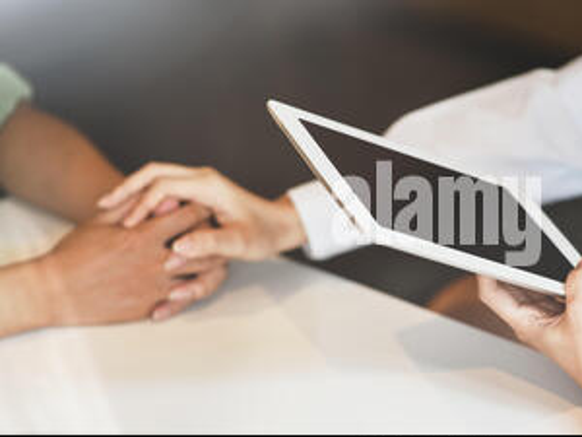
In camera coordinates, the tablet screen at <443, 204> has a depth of 98.7 centimeters.
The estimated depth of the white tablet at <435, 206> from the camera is 97.2 centimeters.
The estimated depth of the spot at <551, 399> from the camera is 104.9 centimeters.
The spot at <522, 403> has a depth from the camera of 104.1 centimeters.
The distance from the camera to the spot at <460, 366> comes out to 107.9 centimeters.
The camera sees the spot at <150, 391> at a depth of 103.8 centimeters.
